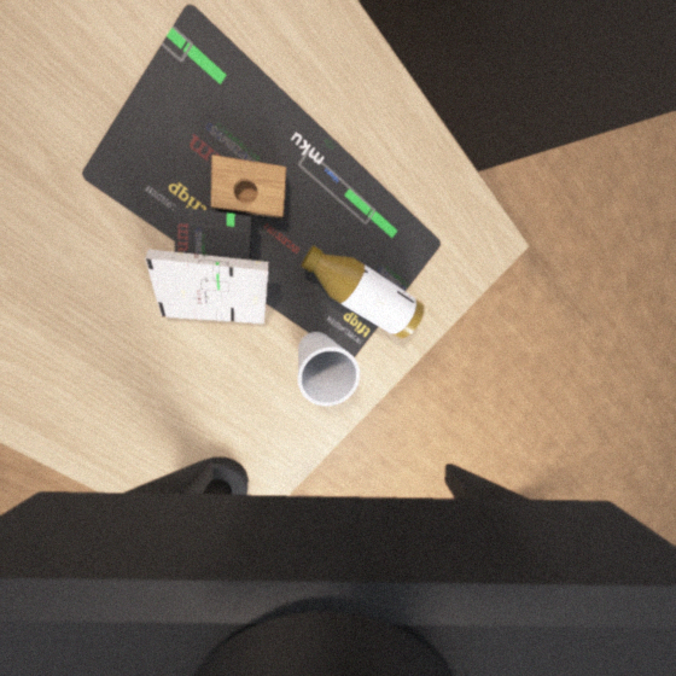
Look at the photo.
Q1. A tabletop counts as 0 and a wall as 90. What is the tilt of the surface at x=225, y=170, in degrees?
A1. 0°

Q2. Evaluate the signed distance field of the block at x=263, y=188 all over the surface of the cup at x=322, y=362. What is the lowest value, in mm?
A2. 153 millimetres

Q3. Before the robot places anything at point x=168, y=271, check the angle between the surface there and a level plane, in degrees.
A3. 37°

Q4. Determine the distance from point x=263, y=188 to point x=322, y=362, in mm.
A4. 237 millimetres

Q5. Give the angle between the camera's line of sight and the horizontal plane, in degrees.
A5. 70°

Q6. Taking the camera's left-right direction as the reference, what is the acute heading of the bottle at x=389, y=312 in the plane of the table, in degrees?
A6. 32°

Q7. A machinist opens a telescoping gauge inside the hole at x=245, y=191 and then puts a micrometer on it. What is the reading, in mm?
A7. 27 millimetres

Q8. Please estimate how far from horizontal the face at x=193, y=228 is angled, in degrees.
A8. 0°

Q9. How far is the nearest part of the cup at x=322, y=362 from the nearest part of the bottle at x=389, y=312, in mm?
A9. 47 millimetres

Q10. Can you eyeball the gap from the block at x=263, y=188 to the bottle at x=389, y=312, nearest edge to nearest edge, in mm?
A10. 49 millimetres

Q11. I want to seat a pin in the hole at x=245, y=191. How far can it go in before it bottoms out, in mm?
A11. 17 millimetres

